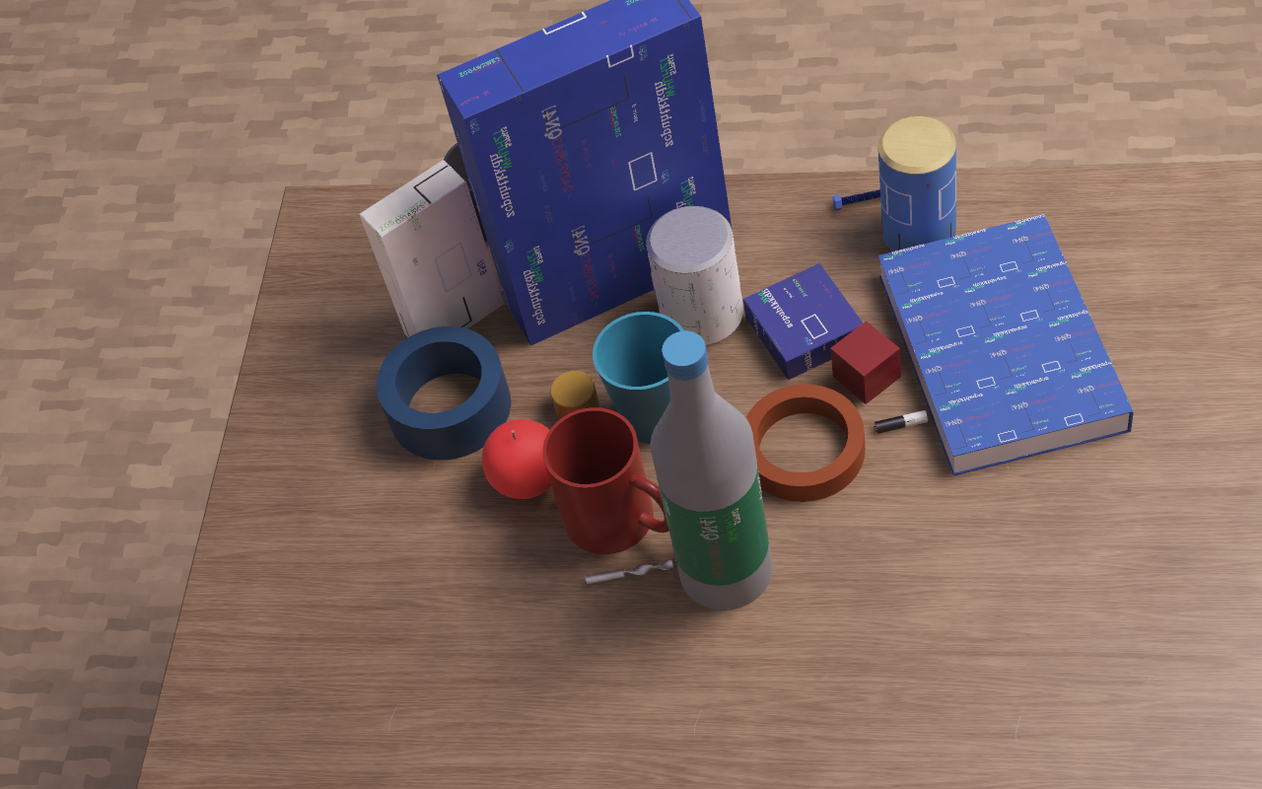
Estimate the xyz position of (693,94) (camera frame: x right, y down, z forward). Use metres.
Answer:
(0.051, -0.247, 1.582)

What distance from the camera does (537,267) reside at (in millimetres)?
1655

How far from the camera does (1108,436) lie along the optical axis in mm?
1589

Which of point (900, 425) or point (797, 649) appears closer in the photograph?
point (797, 649)

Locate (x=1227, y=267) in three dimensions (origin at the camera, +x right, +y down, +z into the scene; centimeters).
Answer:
(51.8, -11.0, 167.3)

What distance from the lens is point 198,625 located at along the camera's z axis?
1.60 meters

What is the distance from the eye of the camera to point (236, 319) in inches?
110.11

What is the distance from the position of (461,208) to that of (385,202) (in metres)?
0.07

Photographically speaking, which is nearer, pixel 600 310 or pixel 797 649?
pixel 797 649

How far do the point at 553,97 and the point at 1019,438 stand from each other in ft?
1.53

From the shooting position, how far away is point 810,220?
1.77m

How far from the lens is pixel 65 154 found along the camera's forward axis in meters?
3.04

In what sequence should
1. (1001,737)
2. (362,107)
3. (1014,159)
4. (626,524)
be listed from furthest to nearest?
1. (362,107)
2. (1014,159)
3. (626,524)
4. (1001,737)

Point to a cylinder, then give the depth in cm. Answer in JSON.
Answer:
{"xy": [573, 393], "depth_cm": 165.6}

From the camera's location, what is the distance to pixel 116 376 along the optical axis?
9.071 feet

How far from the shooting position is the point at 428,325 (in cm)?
171.1

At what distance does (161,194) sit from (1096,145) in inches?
55.36

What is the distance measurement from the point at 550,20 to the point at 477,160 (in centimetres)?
159.5

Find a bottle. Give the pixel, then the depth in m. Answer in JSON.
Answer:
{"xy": [709, 484], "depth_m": 1.395}
